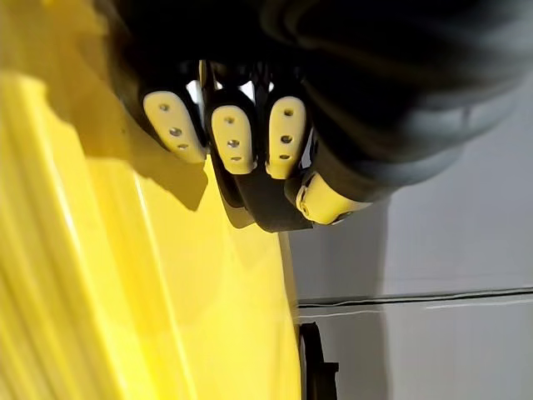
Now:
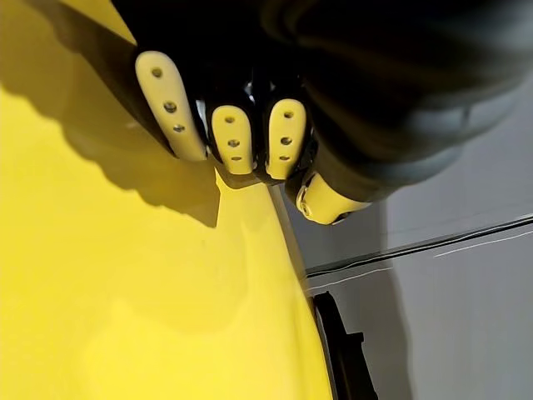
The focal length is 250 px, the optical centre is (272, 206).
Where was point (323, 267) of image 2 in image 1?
[316, 300]
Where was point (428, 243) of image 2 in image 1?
[422, 296]
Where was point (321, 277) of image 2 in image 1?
[312, 309]
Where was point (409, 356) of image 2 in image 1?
out of view
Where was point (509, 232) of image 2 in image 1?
[502, 299]
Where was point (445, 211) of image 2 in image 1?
[441, 267]
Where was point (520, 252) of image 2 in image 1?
[512, 320]
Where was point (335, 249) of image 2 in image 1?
[330, 285]
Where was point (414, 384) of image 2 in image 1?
out of view
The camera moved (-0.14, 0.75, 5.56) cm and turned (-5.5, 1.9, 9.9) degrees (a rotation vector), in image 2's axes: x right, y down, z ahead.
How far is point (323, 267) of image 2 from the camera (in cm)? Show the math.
Same point in image 1: (316, 300)
Lens distortion: small
Corrected for the turn = (316, 300) rotated by (5.5, -1.9, -9.9) degrees = (319, 265)
Disparity in x = 319 − 323 = -4 px, too small to triangulate
Estimated depth ≈ 81.4 cm
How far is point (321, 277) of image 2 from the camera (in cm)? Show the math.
Same point in image 1: (312, 309)
Lens distortion: small
Corrected for the turn = (312, 309) rotated by (5.5, -1.9, -9.9) degrees = (317, 274)
Disparity in x = 317 − 321 = -4 px, too small to triangulate
Estimated depth ≈ 81.8 cm
